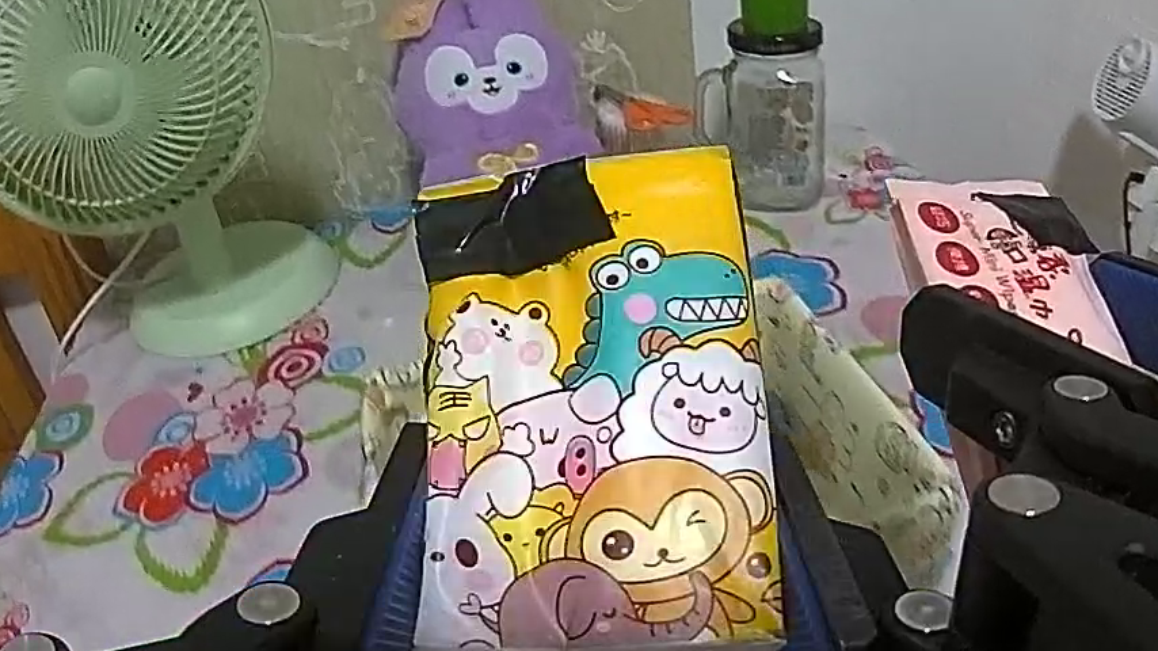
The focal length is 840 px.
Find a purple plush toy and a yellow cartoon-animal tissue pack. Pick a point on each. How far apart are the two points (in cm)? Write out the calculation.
Purple plush toy: at (494, 79), depth ≈ 59.6 cm
Yellow cartoon-animal tissue pack: at (601, 408), depth ≈ 10.5 cm
Difference across the image ≈ 15.0 cm
Depth difference = 59.6 − 10.5 = 49.1 cm
Total distance = √(difference across the image² + depth difference²) = √(15.0² + 49.1²) = 51.3 cm
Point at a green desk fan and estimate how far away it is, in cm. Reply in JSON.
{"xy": [111, 84], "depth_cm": 40.4}
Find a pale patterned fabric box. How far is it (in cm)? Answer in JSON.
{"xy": [865, 436], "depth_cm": 29.8}
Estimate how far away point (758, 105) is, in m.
0.603
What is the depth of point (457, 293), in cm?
11.7
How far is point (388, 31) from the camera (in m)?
0.626
